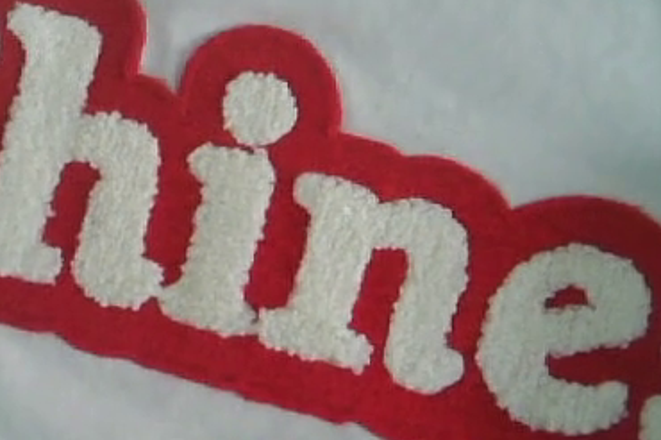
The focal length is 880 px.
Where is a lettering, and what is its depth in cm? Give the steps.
Location: (245, 231)
Opposite edges: (215, 385), (314, 47)
Span in the image = sqrt((314 - 215)^2 + (385 - 47)^2) = 352 px
True span ≈ 8.4 cm
Distance from the camera = focal length * true span / span in the image = 880 * 8.4 / 352 = 21.0 cm
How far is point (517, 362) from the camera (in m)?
0.208
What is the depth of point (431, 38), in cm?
21.1
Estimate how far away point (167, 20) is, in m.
0.213
